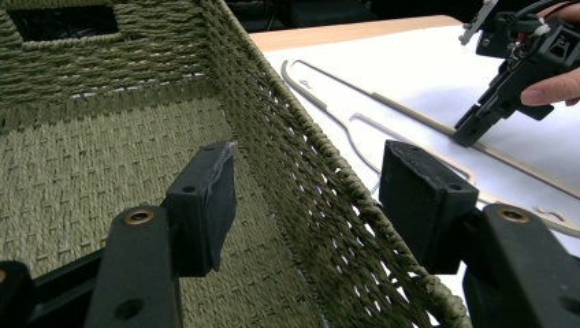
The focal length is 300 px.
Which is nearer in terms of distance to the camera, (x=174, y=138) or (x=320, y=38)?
(x=174, y=138)

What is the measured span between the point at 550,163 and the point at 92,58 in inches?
20.83

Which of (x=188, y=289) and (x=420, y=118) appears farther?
(x=420, y=118)

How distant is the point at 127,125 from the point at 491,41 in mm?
363

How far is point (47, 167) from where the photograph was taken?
26.1 centimetres

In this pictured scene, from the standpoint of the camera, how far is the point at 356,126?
35.6 cm

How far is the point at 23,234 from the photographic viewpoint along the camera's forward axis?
0.219 meters

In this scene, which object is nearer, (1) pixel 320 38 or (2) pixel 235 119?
(2) pixel 235 119

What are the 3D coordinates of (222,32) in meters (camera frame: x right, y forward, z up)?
(-0.063, 0.273, 0.122)

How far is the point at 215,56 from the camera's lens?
1.035 ft

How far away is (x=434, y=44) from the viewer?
542 millimetres

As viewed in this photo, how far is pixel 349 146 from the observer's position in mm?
329

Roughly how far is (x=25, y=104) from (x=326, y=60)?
0.371 metres

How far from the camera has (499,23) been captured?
0.264 meters

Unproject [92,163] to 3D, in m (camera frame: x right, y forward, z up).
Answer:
(-0.180, 0.268, 0.001)

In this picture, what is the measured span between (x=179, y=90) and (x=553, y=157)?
46.2 cm

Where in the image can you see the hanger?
(412, 112)

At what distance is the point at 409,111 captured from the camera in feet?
1.258
